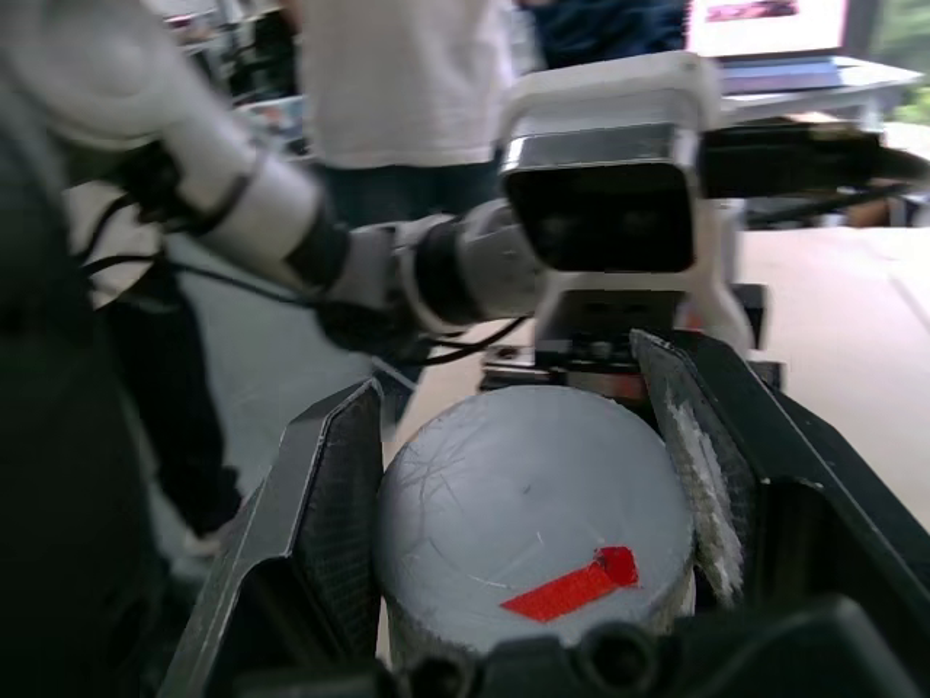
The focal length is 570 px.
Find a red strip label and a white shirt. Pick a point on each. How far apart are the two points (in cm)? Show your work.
Red strip label: pixel (612, 573), depth ≈ 7.2 cm
White shirt: pixel (409, 79), depth ≈ 96.4 cm
Gap in the image plane ≈ 48.7 cm
Depth gap = 96.4 - 7.2 = 89.2 cm
Straight-line distance = √(gap in the image plane² + depth gap²) = √(48.7² + 89.2²) = 101.6 cm
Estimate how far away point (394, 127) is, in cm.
97.4
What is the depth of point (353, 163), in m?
0.983
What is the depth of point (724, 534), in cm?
6.9
